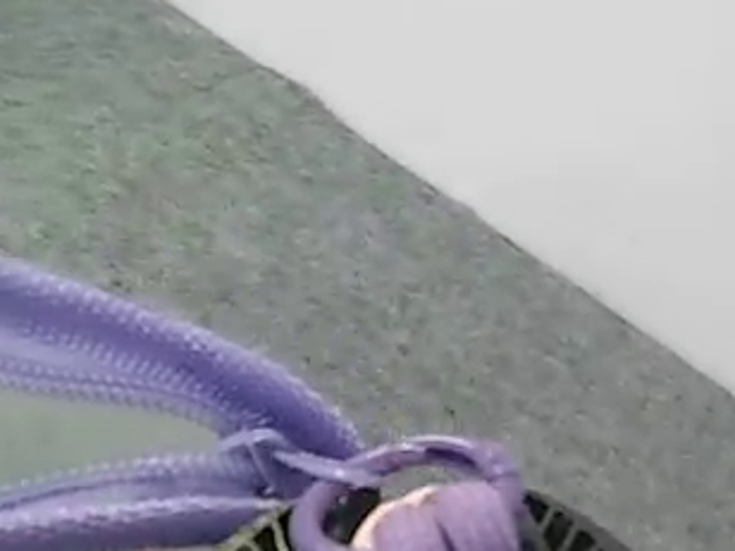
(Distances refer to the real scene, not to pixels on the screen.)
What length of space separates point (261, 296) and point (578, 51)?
6.67 inches

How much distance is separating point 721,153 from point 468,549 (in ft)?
1.20

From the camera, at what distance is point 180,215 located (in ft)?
1.51

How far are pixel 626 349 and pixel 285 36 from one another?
221mm

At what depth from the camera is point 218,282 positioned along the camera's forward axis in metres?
0.44

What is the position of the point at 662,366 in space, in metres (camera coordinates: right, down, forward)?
(0.129, 0.040, 0.465)

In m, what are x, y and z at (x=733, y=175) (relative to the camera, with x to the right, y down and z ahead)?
(0.154, -0.042, 0.445)

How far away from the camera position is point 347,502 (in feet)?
0.42

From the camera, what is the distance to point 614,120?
463 millimetres

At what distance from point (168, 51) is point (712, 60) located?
0.26 m

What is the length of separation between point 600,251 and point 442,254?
74 mm

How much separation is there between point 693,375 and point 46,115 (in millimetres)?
303

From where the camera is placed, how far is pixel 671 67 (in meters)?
0.44

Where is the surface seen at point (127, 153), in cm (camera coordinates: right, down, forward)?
(-10.3, -5.2, 48.1)

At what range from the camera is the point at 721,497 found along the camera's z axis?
41.6cm

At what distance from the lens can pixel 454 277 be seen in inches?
18.60

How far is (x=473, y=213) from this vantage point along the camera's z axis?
50.7 cm

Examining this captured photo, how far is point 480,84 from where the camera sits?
48.7cm
